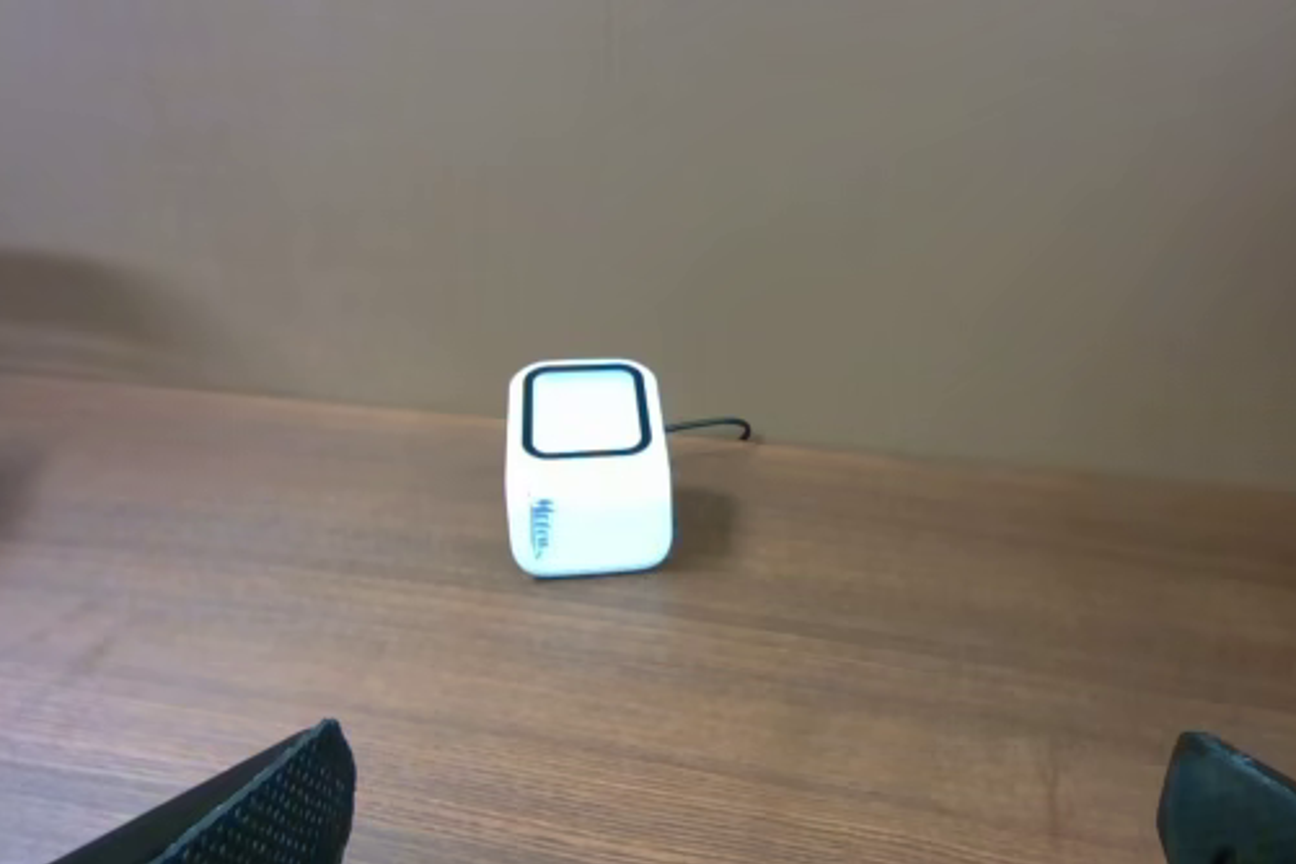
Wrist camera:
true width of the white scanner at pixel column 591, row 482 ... 0.088m
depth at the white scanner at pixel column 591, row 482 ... 0.454m
